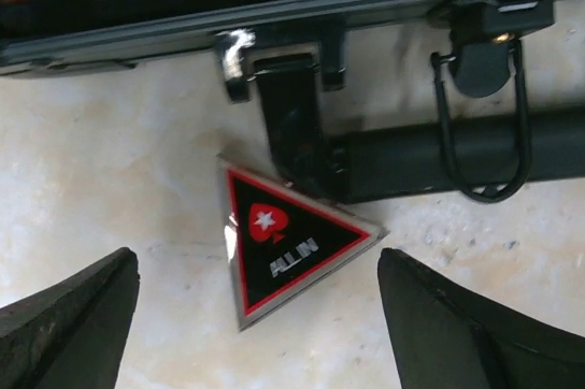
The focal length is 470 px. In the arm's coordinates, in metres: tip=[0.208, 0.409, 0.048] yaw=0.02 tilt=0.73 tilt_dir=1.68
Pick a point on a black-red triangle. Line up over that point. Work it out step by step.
Black-red triangle: pixel (284, 259)
Going straight down, the gripper lands at: (268, 236)
Gap right in the image: about 0.006 m
Gap up in the image: about -0.009 m
Image right, in the arm's axes = (cos(yaw), sin(yaw)) = (cos(0.02), sin(0.02)) = (1.000, 0.020)
Image up, in the arm's axes = (-sin(yaw), cos(yaw)) = (-0.020, 1.000)
Move = gap right * image right + gap up * image up = 0.006 * (1.000, 0.020) + (-0.009) * (-0.020, 1.000) = (0.006, -0.009) m
New position = tip + move = (0.208, 0.409) + (0.006, -0.009) = (0.214, 0.400) m
Distance to move = sqrt(0.006^2 + (-0.009)^2) = 0.011 m
Lined up before the move (within 0.02 m)? 0.011 < 0.02, so yes
